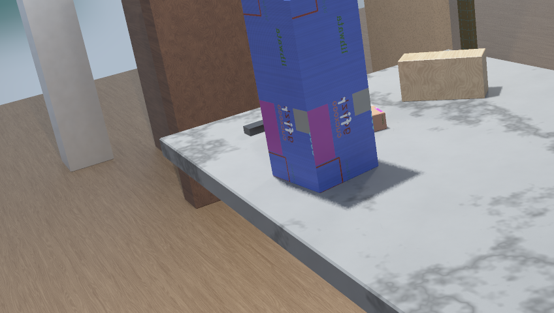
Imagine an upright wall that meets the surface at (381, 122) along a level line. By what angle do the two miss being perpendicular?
90 degrees
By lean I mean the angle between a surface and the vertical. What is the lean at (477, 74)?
0 degrees
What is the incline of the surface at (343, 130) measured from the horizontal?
90 degrees
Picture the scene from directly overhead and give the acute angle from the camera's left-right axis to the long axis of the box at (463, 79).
22 degrees
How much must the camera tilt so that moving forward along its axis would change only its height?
69 degrees
